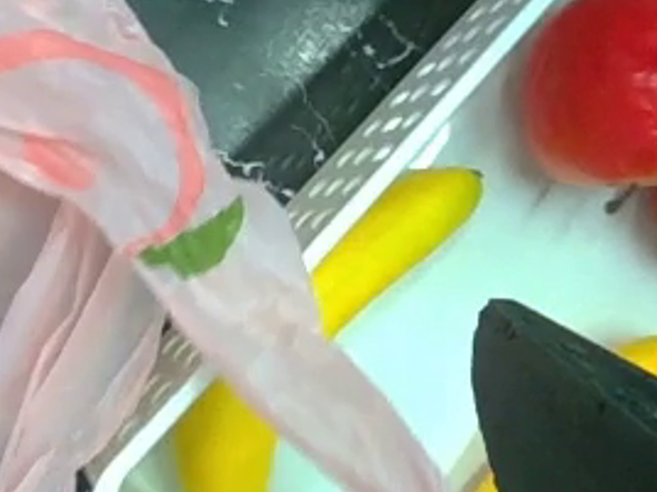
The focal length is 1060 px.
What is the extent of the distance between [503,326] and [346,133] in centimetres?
26.3

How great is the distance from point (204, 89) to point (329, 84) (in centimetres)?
4.9

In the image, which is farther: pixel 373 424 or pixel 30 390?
pixel 30 390

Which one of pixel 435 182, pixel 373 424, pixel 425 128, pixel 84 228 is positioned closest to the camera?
pixel 373 424

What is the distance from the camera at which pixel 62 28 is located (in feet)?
0.867

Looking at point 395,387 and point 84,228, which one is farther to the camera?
point 395,387

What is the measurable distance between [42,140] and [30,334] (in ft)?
0.188

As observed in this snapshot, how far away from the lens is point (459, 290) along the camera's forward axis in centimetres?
41.7

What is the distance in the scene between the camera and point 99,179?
263 millimetres

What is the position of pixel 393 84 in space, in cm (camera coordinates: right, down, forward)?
(2.3, -6.2, 40.7)

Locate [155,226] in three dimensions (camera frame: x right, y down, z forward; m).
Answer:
(-0.044, -0.005, 0.262)

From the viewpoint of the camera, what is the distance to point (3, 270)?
0.948 ft

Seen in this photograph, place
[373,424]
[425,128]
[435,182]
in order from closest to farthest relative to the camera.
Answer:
[373,424] → [425,128] → [435,182]

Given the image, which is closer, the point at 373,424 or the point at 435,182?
the point at 373,424

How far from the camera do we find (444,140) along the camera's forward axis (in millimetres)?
409

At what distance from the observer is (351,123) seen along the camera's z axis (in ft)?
1.316

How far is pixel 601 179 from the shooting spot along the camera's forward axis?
0.384m

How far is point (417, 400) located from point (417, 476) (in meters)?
0.166

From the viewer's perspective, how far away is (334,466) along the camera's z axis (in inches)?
9.68

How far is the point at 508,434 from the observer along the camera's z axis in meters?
0.140

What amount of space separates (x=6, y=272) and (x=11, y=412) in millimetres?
39

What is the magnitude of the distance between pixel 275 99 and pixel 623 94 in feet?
0.389

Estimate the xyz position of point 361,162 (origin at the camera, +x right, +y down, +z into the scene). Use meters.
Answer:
(0.010, -0.028, 0.358)
